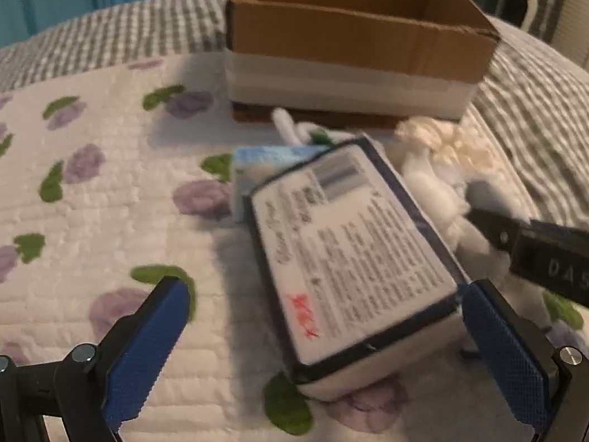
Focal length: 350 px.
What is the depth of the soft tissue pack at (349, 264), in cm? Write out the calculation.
Actual size: about 7.5 cm
Edges: (269, 299), (433, 228)
Size in pixels = sqrt((433 - 269)^2 + (299 - 228)^2) = 179 px
Depth = focal length * actual size / size in pixels = 350 * 7.5 / 179 = 14.7 cm
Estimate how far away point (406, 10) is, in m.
0.381
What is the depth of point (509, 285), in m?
0.164
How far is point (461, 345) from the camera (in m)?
0.167
